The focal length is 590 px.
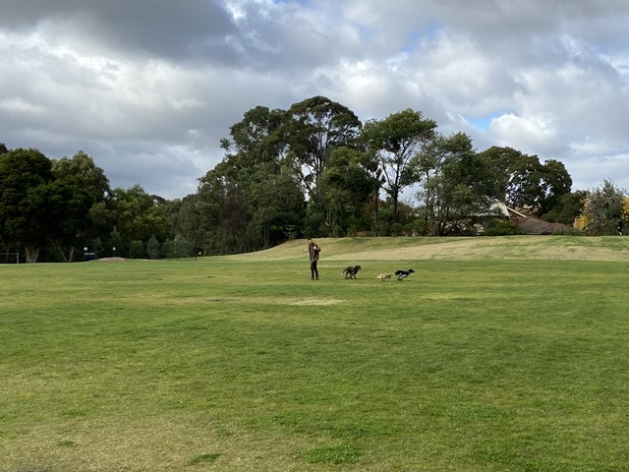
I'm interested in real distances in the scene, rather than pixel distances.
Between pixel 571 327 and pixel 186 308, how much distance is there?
978cm

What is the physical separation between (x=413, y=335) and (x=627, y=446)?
6000mm

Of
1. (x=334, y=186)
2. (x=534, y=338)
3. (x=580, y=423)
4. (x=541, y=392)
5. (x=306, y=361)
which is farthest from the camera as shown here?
(x=334, y=186)

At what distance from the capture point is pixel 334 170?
66.2 meters

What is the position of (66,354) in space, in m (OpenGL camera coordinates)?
(-4.17, -1.99, -9.91)

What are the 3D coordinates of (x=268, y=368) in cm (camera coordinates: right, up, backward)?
(-67, -195, -871)

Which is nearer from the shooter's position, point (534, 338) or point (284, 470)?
point (284, 470)

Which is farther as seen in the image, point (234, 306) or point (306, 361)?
point (234, 306)

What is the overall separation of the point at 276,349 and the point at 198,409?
139 inches

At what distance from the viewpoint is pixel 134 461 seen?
5.19 metres

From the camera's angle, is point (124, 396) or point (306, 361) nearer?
point (124, 396)

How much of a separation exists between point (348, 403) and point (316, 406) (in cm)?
38

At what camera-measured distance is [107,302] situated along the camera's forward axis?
1800 centimetres

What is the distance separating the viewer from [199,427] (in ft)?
20.0

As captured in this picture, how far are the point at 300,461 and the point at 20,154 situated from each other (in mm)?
70770

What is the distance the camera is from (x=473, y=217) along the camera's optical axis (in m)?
67.9

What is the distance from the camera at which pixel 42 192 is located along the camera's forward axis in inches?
2537

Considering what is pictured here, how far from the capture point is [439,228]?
68.1 meters

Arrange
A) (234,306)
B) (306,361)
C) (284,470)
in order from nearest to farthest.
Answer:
(284,470)
(306,361)
(234,306)

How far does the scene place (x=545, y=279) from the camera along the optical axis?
25141mm

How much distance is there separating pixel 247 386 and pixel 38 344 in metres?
5.20

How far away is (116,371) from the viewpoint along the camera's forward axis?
8719 mm

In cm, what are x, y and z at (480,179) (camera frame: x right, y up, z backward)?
(1856, 633, -6619)
